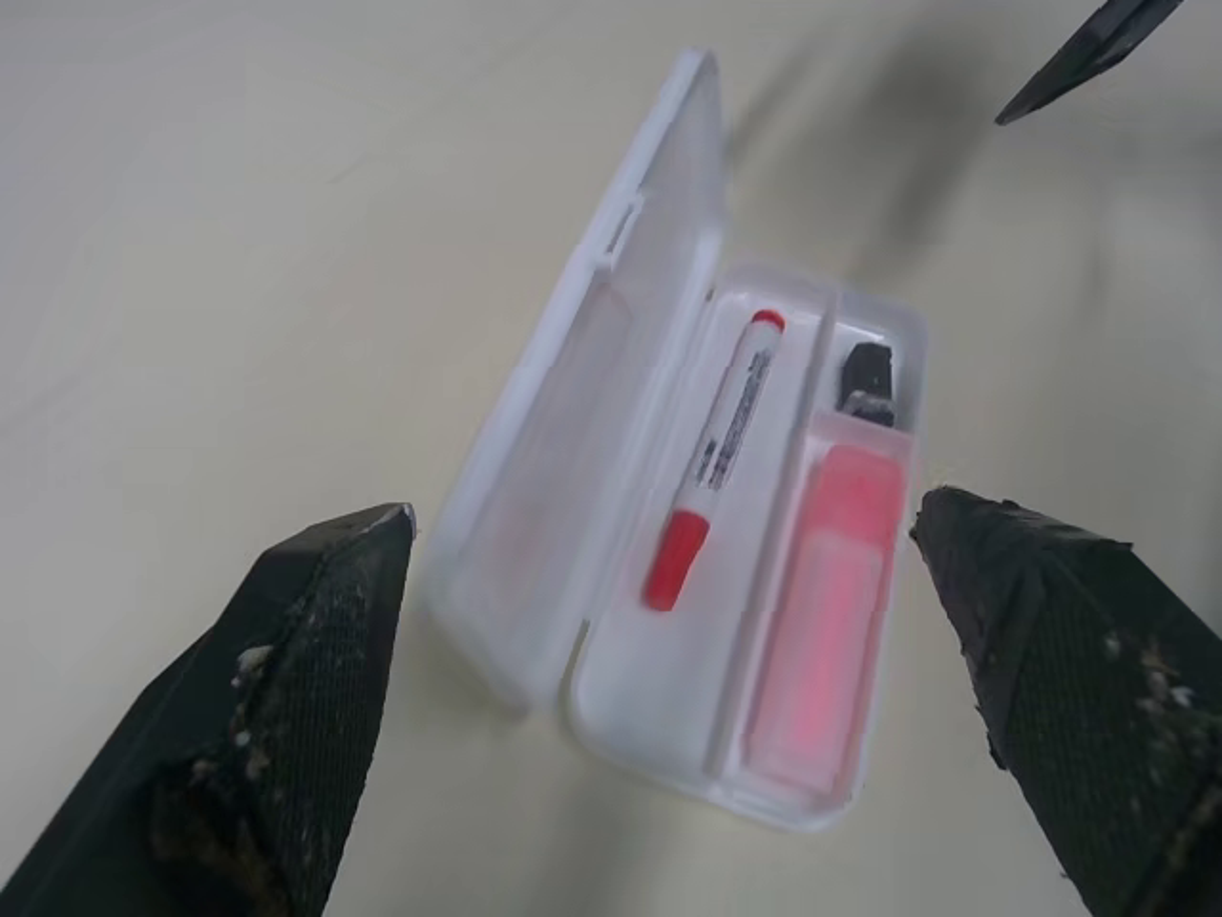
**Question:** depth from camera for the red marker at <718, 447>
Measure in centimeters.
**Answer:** About 26.0 centimeters from the camera.

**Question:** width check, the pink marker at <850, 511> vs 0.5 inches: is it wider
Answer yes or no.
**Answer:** yes

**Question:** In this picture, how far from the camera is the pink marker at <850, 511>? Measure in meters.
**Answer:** Around 0.245 meters.

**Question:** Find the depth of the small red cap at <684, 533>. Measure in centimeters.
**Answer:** Close to 24.0 centimeters.

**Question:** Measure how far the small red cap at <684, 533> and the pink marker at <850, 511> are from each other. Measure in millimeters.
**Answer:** 55 millimeters or so.

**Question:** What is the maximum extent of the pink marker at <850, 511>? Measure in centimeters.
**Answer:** Around 11.1 centimeters, longest side.

